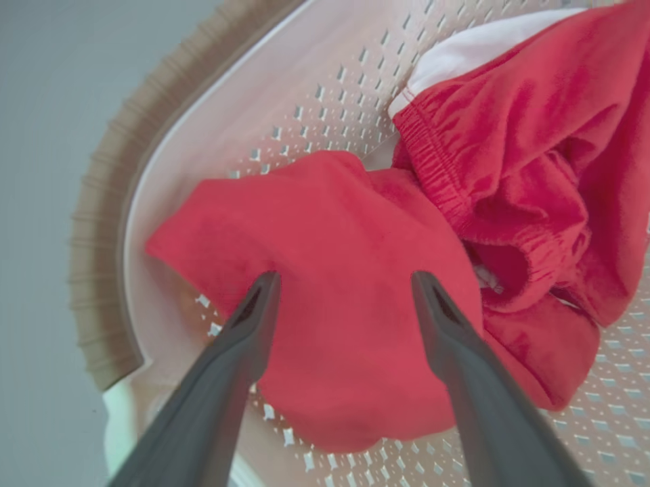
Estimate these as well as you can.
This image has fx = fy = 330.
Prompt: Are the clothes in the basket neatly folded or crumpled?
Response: They are crumpled and lying loosely.

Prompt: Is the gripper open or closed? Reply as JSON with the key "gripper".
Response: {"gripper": "open"}

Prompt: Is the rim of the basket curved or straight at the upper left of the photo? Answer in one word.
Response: Curved

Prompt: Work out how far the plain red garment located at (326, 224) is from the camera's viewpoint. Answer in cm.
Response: 10 cm

